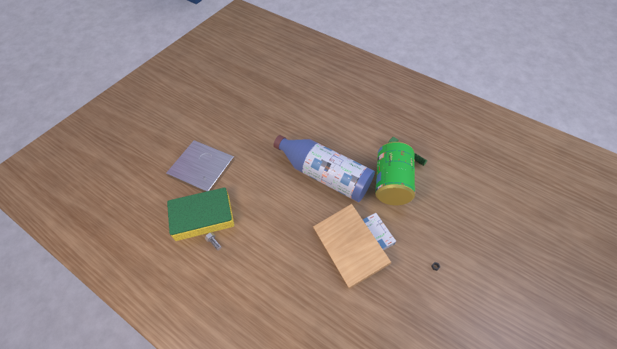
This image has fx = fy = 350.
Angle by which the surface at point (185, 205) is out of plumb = 90°
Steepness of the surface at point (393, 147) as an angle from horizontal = 19°
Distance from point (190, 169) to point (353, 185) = 34 cm
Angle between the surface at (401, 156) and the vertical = 82°
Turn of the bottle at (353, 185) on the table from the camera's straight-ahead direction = 58°
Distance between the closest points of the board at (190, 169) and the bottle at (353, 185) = 9 cm
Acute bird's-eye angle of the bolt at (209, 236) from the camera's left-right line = 48°
